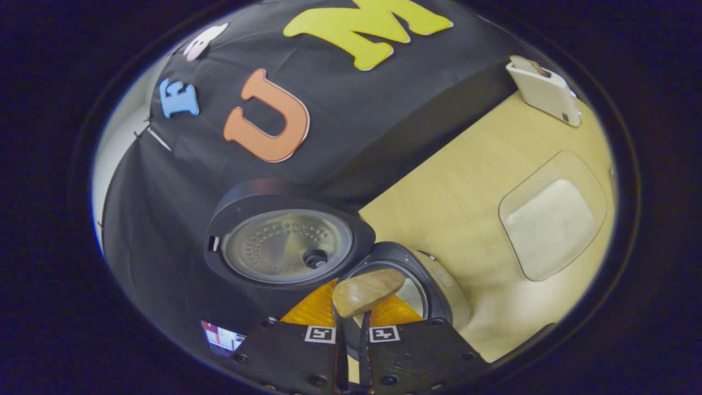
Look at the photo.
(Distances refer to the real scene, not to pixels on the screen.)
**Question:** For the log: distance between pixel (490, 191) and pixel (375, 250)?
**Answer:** 32.0 cm

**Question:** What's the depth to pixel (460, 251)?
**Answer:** 33.3 cm

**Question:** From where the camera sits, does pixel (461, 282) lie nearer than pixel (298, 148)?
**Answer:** Yes

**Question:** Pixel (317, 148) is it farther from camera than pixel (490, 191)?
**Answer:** Yes

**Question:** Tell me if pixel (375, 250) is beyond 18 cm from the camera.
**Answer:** Yes

